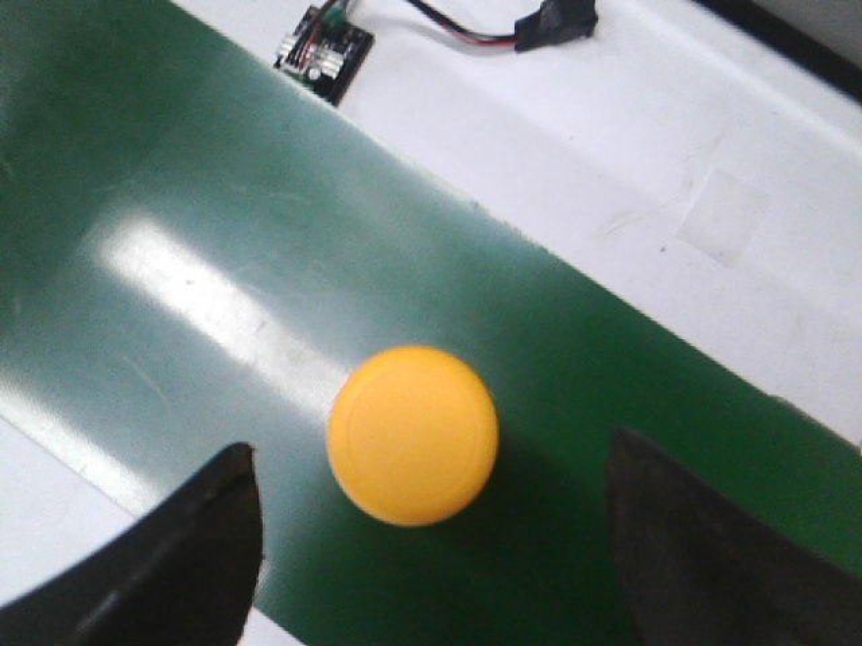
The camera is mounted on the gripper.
L/R offset to the yellow domed button from the tips in mm? Positive means right. -> -7
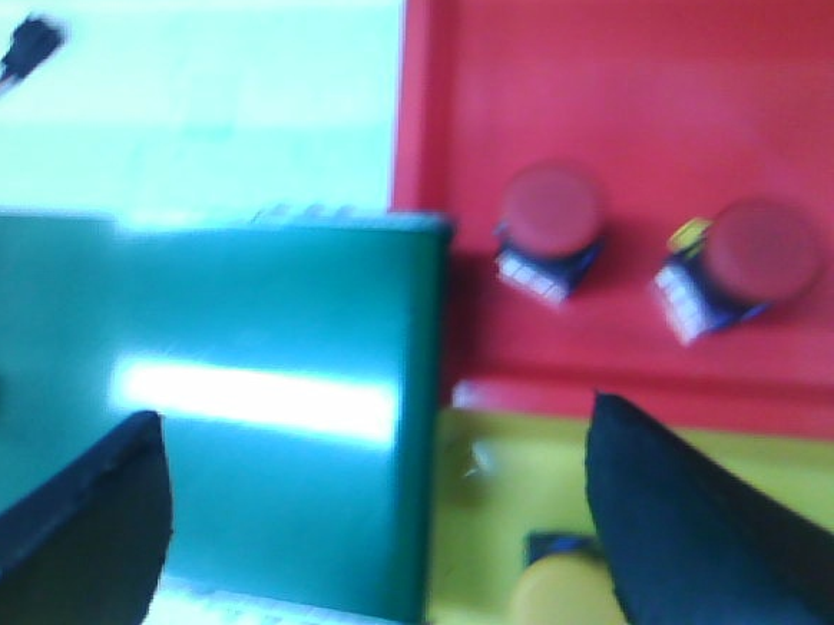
L/R offset to the round red domed button cap at pixel [763, 248] from the tips in mm? Positive means right. -> 130
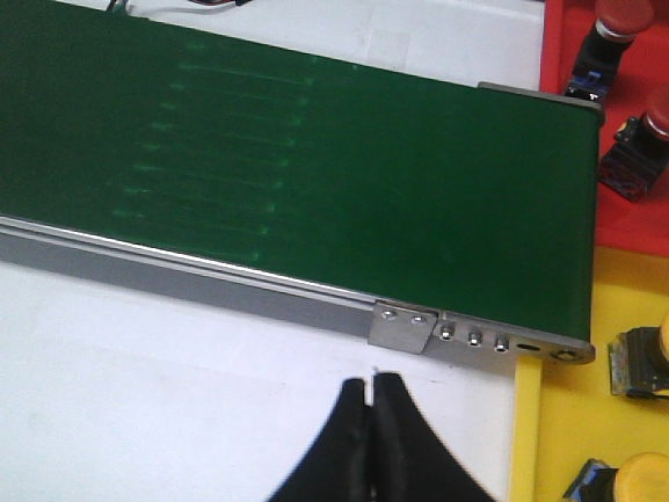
L/R offset to the yellow tray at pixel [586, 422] from the tips in mm? Positive means right. -> 124
